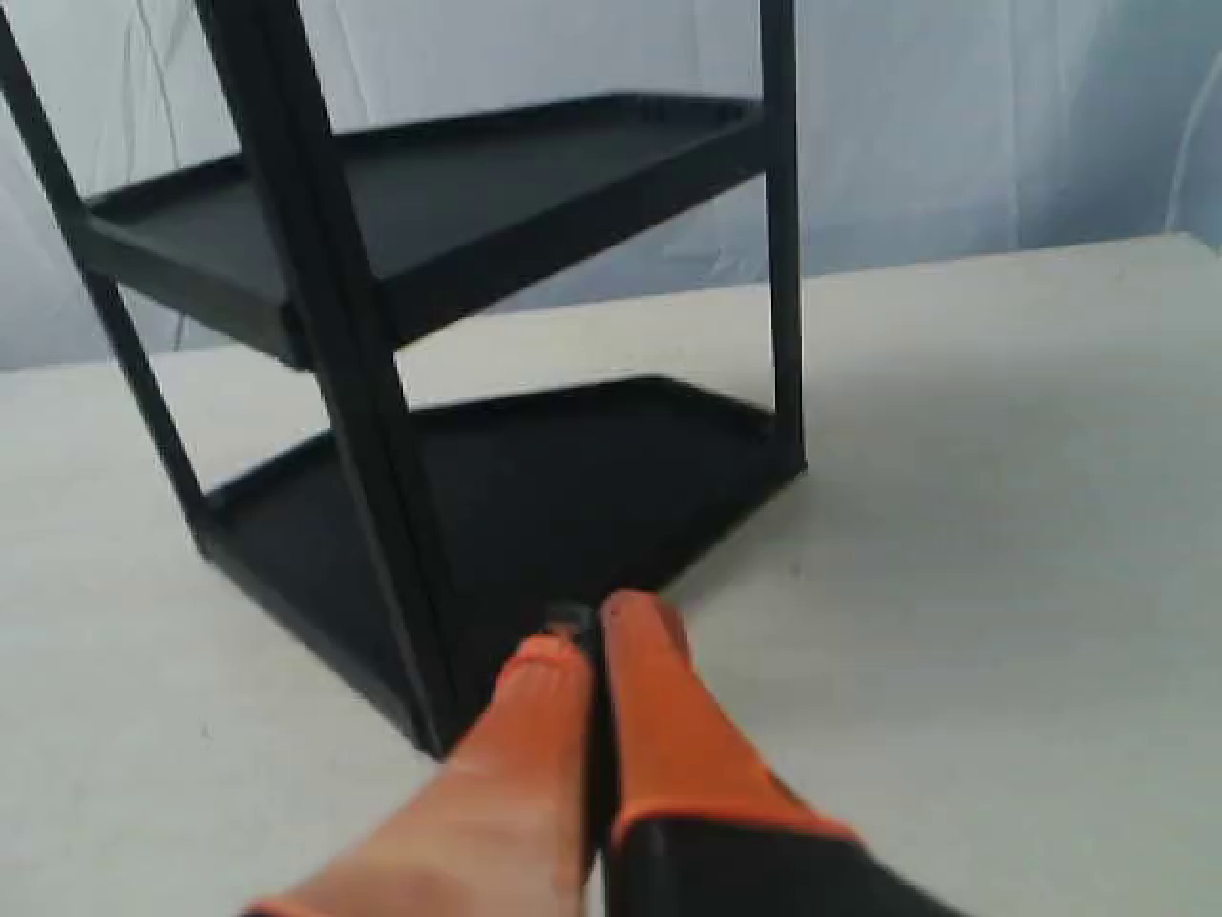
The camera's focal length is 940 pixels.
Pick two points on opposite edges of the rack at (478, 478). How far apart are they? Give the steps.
Actual size ~ 30.9 cm
Edge pixels: (128, 383), (800, 367)
Apparent size = sqrt((800 - 128)**2 + (383 - 367)**2) = 672 px
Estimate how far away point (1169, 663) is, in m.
0.34
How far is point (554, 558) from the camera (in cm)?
42.4
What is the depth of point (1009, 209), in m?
0.67
